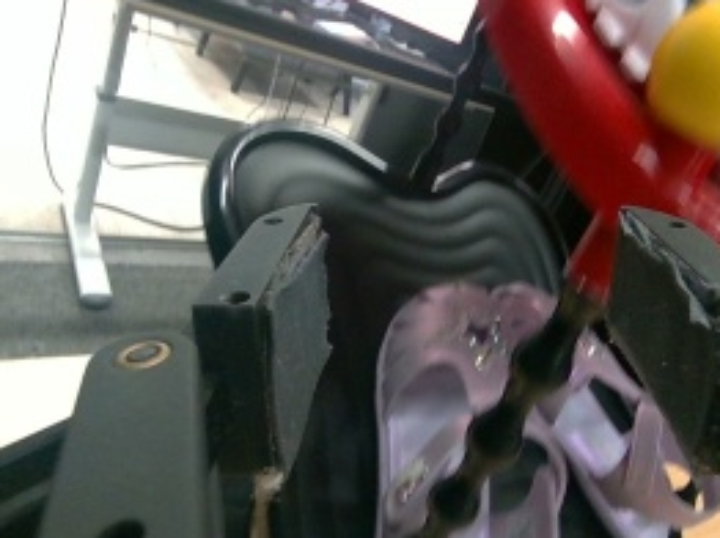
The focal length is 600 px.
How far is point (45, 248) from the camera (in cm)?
151.3
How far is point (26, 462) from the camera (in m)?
0.066
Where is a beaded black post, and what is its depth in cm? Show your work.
Location: (542, 355)
Endpoints: (471, 427), (517, 457)
Span in the image = sqrt((517 - 471)**2 + (457 - 427)**2) = 55 px
Real span ~ 1.5 cm
Distance from the camera = focal length * real span / span in the image = 600 * 1.5 / 55 = 16.4 cm
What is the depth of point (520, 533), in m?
0.238
